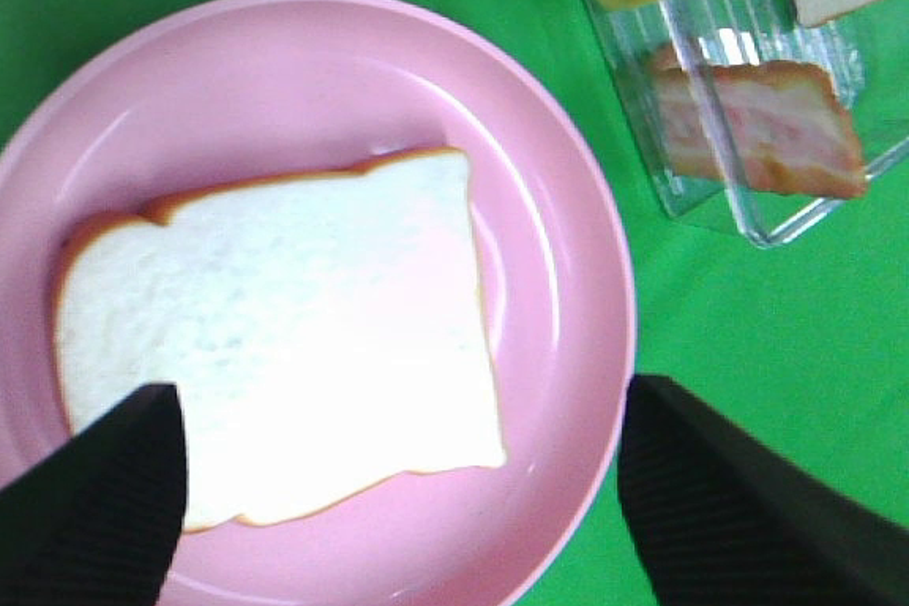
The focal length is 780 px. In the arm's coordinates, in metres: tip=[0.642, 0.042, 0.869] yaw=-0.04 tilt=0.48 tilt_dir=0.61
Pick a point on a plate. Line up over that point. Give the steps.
Plate: at (306, 78)
Spot straight below the gripper: (243, 307)
Offset right in the picture ≈ 0.022 m
Offset up in the picture ≈ 0.067 m
Picture right, in the arm's axes = (cos(yaw), sin(yaw)) = (cos(-0.04), sin(-0.04)) = (0.999, -0.040)
Picture up, in the arm's axes = (-sin(yaw), cos(yaw)) = (0.040, 0.999)
Move = offset right × picture right + offset up × picture up = 0.022 × (0.999, -0.040) + 0.067 × (0.040, 0.999) = (0.025, 0.066) m
New position = tip + move = (0.642, 0.042) + (0.025, 0.066) = (0.667, 0.108) m
Length of the move = √(0.025² + 0.066²) = 0.071 m
Lined up already (within 0.02 m)? 0.071 ≥ 0.02, so no
